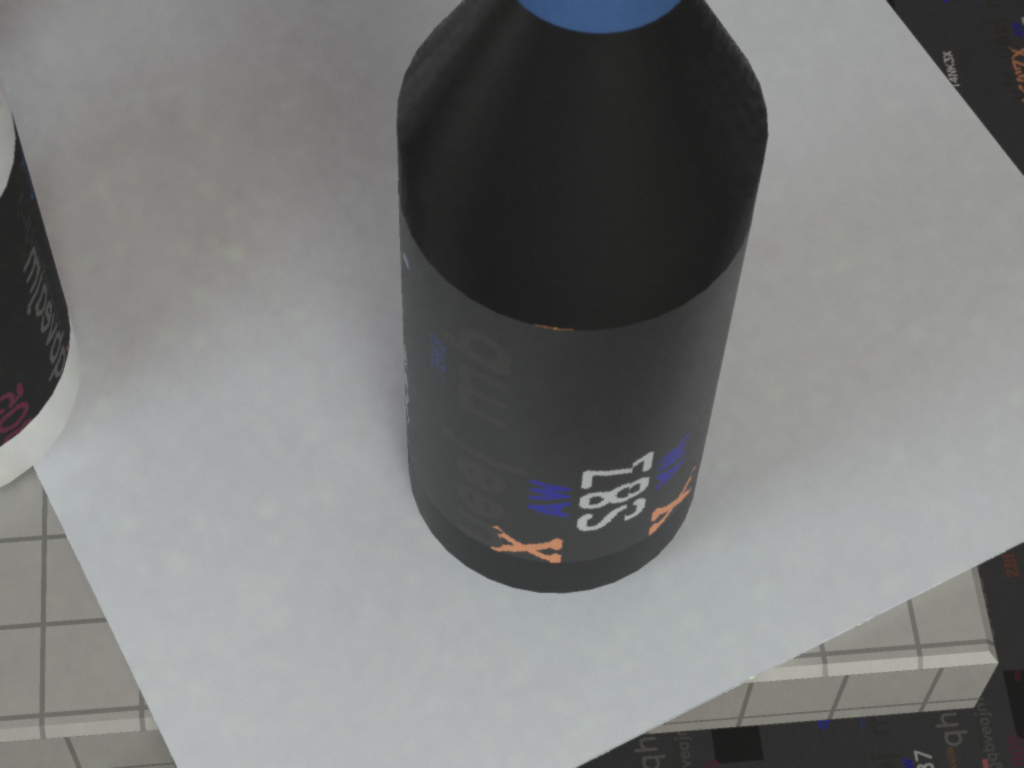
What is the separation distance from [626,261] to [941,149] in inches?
7.41

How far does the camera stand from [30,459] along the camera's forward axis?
46.4 centimetres

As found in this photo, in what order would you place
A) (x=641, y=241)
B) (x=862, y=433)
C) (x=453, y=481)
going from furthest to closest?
(x=862, y=433) > (x=453, y=481) > (x=641, y=241)

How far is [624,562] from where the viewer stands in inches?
17.69

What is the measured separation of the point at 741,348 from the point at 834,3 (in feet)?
0.337

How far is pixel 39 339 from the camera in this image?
0.441 metres

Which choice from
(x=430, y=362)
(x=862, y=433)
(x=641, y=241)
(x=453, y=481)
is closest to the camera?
(x=641, y=241)

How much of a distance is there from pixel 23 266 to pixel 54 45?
0.118 metres

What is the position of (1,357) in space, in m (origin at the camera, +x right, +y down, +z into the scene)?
(-0.100, -0.005, 0.429)

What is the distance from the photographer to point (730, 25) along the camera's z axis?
1.742 feet

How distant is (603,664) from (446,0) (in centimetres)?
17.7

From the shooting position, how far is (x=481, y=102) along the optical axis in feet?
1.119

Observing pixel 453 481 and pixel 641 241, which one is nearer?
pixel 641 241

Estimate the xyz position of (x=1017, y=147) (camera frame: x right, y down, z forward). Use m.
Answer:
(0.325, -0.152, 1.409)

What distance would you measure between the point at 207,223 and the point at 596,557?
4.95 inches

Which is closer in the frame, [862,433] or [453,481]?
[453,481]

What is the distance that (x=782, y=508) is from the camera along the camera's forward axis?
0.465 metres

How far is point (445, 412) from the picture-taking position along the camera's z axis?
1.337 feet

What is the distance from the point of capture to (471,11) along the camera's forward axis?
34.5cm

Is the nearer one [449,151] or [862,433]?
[449,151]

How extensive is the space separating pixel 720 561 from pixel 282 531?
0.092m

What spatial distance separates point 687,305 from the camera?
0.368 metres

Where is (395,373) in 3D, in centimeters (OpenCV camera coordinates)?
(-2.5, -0.2, 48.0)
